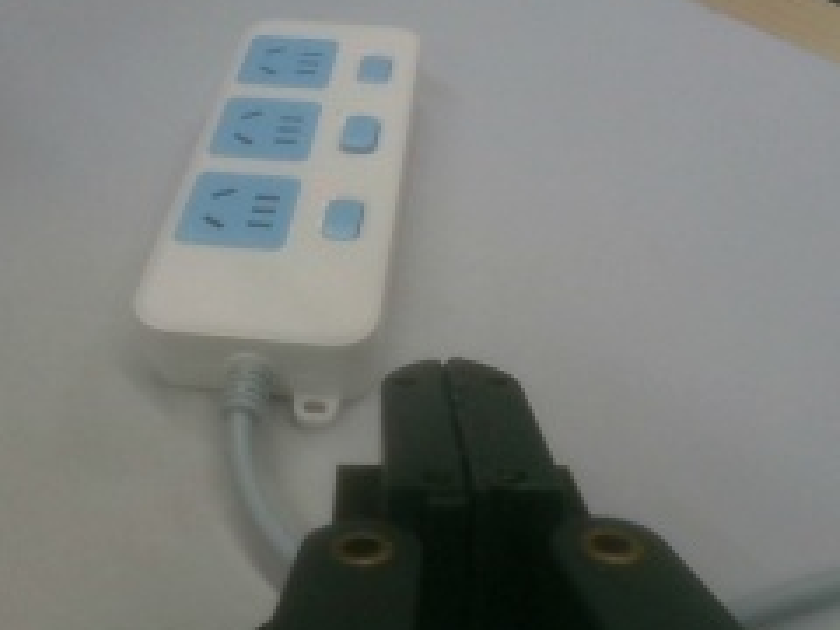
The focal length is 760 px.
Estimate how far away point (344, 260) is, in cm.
22.8
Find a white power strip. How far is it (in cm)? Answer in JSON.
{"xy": [267, 271], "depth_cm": 22.4}
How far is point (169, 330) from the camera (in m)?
0.21
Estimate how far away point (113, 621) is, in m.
0.19
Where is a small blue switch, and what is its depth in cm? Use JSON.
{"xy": [358, 131], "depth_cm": 26.2}
